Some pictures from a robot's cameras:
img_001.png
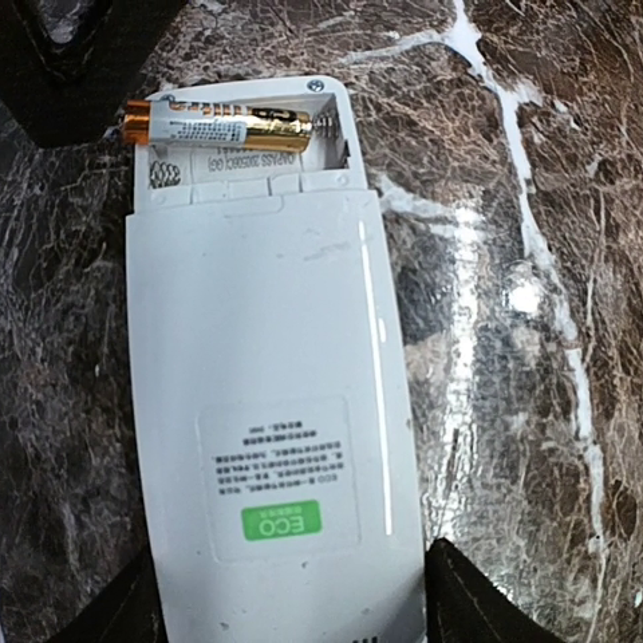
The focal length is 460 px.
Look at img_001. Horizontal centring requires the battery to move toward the right.
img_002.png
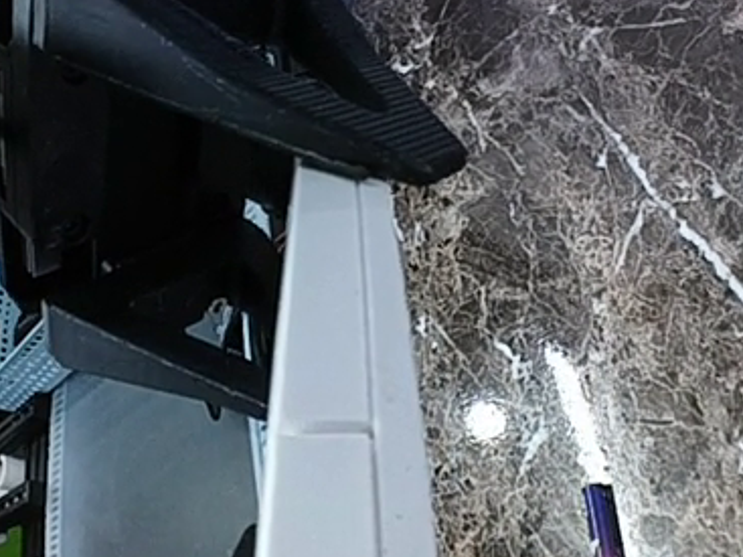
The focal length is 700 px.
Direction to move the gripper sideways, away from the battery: left.
